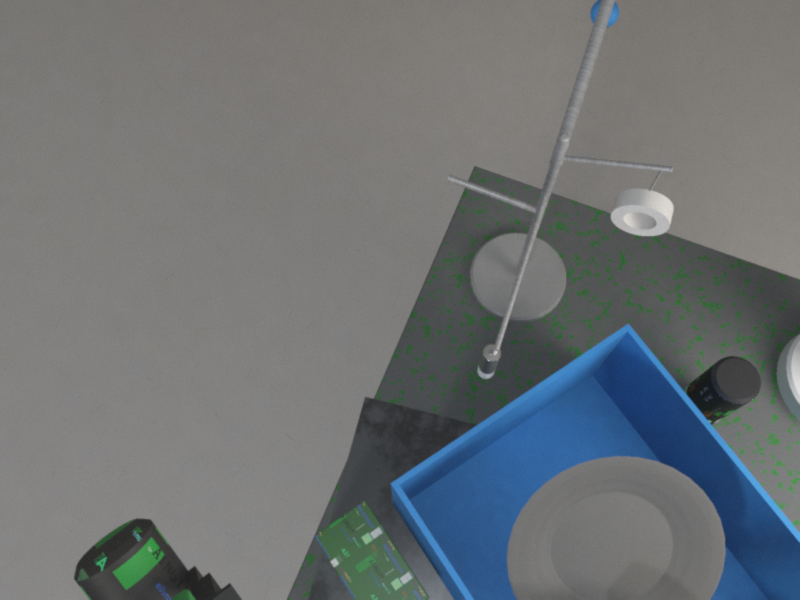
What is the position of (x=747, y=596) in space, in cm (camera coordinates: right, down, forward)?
(39.2, 33.4, 89.4)

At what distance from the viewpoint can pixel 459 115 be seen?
1.981 meters

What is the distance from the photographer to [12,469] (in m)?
1.666

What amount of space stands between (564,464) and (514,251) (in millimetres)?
280

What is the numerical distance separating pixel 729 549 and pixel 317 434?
956 millimetres

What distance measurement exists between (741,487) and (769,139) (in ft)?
4.619

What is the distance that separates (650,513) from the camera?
30.09 inches

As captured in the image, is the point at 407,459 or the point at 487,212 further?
the point at 487,212

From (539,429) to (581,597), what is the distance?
0.226m

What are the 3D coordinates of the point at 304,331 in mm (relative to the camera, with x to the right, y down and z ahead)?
(-214, 70, 1774)

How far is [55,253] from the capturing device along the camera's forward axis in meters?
1.848

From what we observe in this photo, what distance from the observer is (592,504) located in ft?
2.503

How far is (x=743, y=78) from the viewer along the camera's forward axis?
2.016 metres

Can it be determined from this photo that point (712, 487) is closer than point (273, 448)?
Yes

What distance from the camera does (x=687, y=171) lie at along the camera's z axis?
191.8 centimetres

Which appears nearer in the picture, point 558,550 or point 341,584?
point 558,550

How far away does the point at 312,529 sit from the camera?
63.69 inches
